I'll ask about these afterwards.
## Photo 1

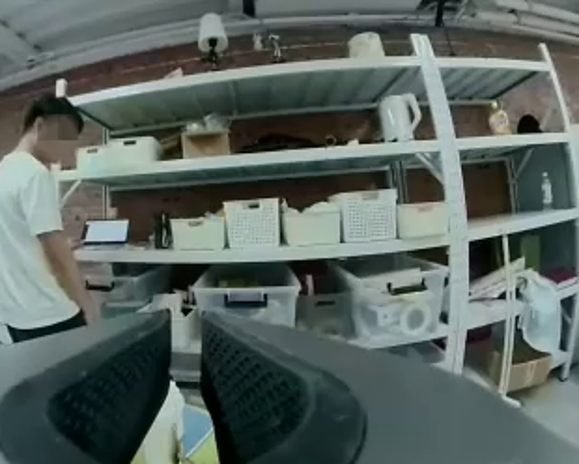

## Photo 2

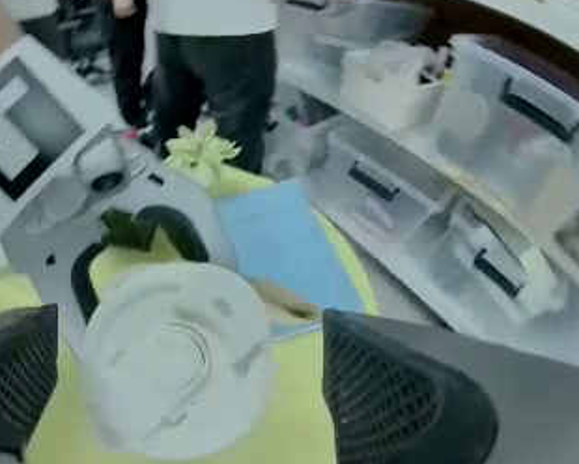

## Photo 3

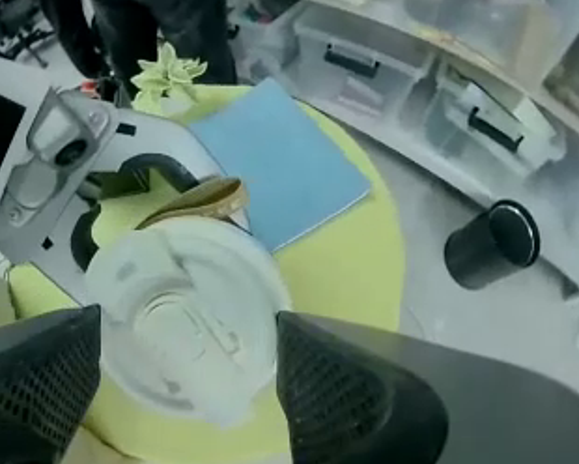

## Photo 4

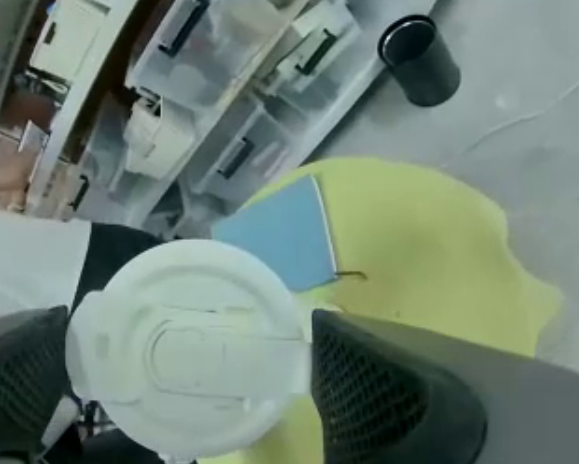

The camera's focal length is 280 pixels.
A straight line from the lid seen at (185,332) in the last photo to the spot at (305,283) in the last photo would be 0.9 feet long.
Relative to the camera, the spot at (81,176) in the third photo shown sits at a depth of 0.4 feet.
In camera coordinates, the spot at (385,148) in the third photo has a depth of 3.9 feet.
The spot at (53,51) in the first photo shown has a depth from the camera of 5.0 feet.
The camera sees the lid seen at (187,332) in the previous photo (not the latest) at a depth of 0.4 feet.
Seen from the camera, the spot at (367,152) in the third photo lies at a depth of 3.9 feet.
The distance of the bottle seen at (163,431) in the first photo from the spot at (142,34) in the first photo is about 7.8 feet.
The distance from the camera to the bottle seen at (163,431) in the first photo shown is 1.5 feet.
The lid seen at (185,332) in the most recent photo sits 0.3 feet from the camera.
